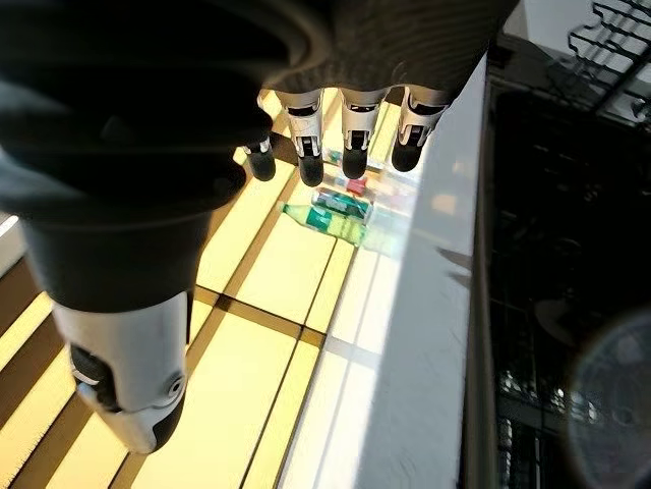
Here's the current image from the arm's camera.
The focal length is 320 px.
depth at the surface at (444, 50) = 2.9 inches
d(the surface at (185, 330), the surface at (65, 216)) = 1.6 inches
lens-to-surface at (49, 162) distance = 1.8 inches
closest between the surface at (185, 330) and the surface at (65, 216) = The surface at (65, 216)
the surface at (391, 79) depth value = 3.2 inches
